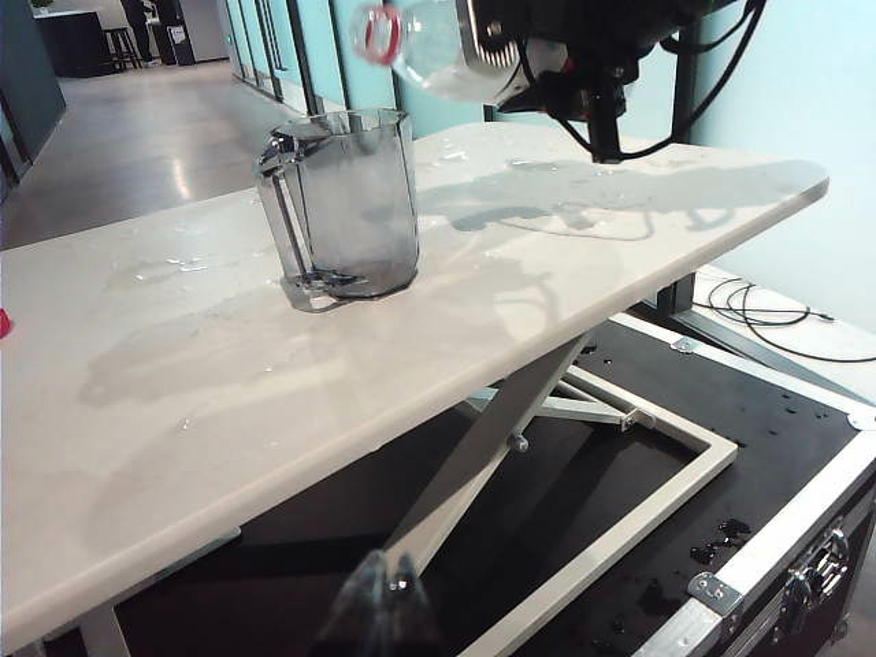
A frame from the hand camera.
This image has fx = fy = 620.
Determine if the end effector, advanced 20 centimetres along its pointing direction, would still be short of the bottle at x=426, y=41. True or false? True
Does pointing the jaws straight at the bottle at x=426, y=41 require an upward or a downward shift in the gripper camera image? Up
